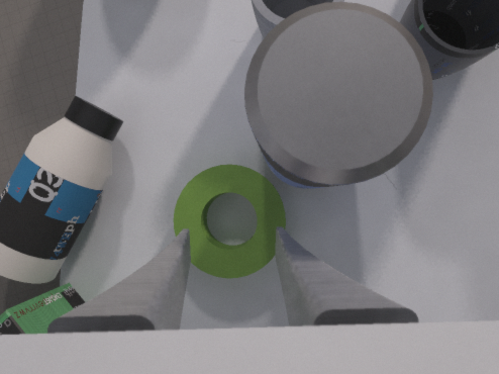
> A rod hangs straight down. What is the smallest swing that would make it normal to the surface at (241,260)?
0 degrees
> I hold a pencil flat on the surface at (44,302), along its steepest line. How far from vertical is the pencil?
0 degrees
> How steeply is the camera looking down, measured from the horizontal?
86 degrees
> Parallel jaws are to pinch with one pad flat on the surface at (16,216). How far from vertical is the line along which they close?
1 degree
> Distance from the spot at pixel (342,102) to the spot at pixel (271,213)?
12.3 cm
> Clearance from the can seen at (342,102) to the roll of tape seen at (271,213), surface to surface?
0.5 cm
